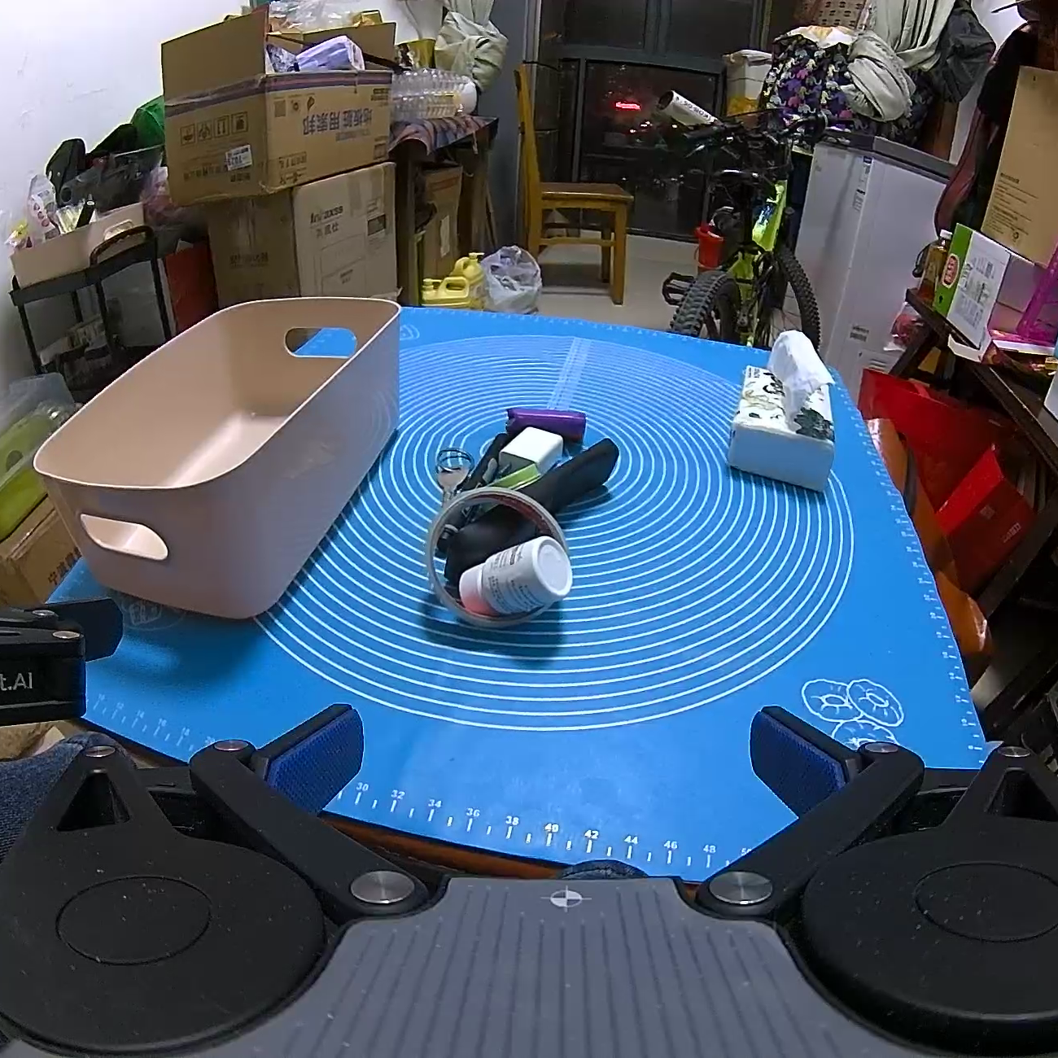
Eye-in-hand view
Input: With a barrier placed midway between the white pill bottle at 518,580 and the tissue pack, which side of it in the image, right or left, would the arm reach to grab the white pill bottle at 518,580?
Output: left
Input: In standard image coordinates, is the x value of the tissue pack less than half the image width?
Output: no
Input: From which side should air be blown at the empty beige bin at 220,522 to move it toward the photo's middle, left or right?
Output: left
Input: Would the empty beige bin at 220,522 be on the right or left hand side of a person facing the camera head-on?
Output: right
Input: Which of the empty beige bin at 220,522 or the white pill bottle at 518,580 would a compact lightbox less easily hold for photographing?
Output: the empty beige bin
